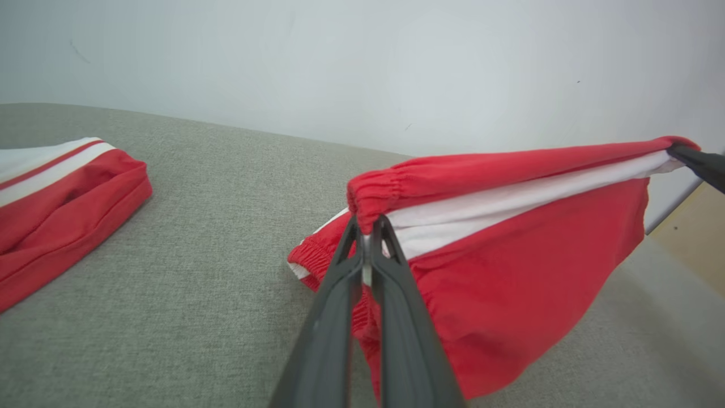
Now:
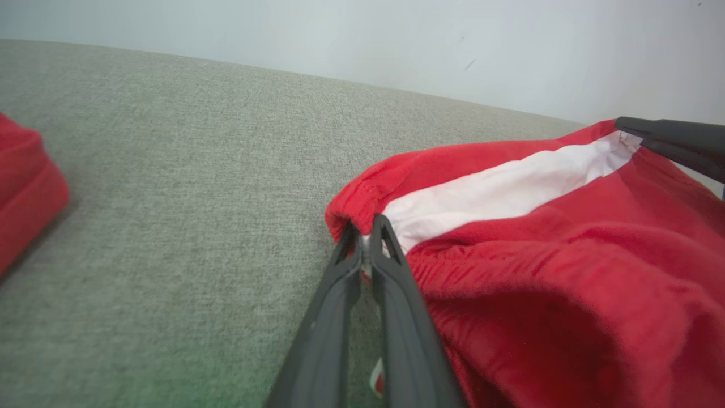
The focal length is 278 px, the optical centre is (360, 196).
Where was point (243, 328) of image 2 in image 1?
[230, 248]
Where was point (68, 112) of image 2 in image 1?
[137, 154]
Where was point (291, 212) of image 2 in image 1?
[257, 207]
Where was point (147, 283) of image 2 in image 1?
[188, 229]
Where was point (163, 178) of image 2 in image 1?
[193, 189]
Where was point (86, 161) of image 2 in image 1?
[153, 179]
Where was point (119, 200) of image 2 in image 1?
[172, 197]
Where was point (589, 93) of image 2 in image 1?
[505, 148]
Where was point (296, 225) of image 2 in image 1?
[259, 213]
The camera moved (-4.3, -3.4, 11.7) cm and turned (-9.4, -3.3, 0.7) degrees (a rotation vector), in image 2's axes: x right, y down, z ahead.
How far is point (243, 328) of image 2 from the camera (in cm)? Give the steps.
In image 1: (230, 248)
Lens distortion: small
With the camera's turn undone = (230, 248) rotated by (9.4, 3.3, -0.7) degrees = (251, 203)
Disparity in y = 203 − 328 = -125 px
Pixels from centre = 203 − 196 = 7 px
Depth = (focal length × move down − pixels from centre × move ahead) ÷ disparity = (278 × (-3.4) − 7 × 11.7) ÷ (-125) = (-945.2 − 81.9) ÷ (-125) = -1027.1 ÷ (-125) = 8.2 cm
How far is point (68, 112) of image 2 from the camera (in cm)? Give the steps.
In image 1: (137, 154)
Lens distortion: too large to triangulate
Depth ≈ 13.0 cm
